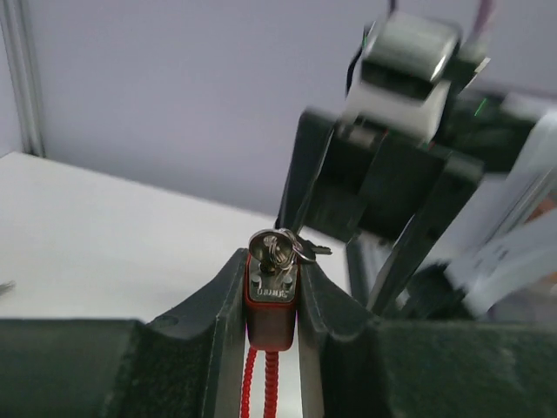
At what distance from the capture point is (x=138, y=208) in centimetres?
63.1

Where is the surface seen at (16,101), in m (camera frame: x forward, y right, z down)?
(0.653, -0.515, -0.220)

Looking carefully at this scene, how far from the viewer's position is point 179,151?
70.9 cm

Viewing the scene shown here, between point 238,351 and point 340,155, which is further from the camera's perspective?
point 340,155

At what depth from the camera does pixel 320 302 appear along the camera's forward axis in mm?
89

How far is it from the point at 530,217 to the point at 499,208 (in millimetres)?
60

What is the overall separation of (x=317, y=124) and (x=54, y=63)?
65.2cm

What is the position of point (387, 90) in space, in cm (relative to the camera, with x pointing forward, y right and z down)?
(19.3, 6.2, -7.1)

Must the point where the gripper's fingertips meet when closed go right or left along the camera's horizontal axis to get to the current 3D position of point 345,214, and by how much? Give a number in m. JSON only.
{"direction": "right", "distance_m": 0.051}

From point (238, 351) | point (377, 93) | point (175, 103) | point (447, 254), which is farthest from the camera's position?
point (447, 254)

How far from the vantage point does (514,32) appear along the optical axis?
55.1 centimetres

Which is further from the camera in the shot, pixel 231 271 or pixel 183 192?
pixel 183 192

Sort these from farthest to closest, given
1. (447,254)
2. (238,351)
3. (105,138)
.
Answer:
(447,254) > (105,138) > (238,351)

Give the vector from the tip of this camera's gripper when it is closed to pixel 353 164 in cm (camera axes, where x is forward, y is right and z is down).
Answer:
(7.4, 5.2, -5.1)

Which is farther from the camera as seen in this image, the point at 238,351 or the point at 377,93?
the point at 377,93

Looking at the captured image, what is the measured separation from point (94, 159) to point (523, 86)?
85.8cm

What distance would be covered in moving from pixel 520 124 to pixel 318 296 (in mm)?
267

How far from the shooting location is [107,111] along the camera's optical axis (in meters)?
0.669

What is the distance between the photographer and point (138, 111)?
26.20 inches

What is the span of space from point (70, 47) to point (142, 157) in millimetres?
231

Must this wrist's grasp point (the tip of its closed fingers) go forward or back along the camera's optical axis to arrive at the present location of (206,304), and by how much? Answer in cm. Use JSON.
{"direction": "back", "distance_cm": 6.2}

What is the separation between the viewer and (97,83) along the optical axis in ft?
2.097

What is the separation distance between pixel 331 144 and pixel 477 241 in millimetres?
722

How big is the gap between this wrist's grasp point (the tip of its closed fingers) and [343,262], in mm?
529

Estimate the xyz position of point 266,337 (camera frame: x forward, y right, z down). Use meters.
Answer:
(0.119, -0.005, 0.043)

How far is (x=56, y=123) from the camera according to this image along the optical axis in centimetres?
68.8

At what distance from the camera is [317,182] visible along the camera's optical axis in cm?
24.1
